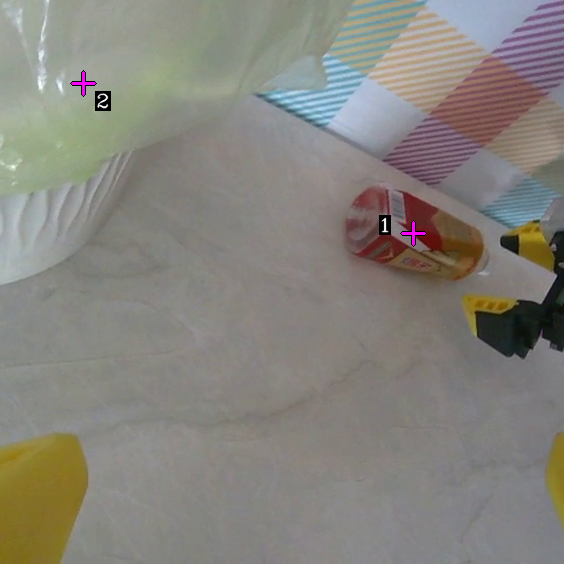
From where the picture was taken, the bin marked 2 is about 15.1 centimetres away.
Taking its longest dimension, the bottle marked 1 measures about 15.8 centimetres.
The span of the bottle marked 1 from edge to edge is 7.0 centimetres.
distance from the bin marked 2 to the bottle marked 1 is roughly 33.4 centimetres
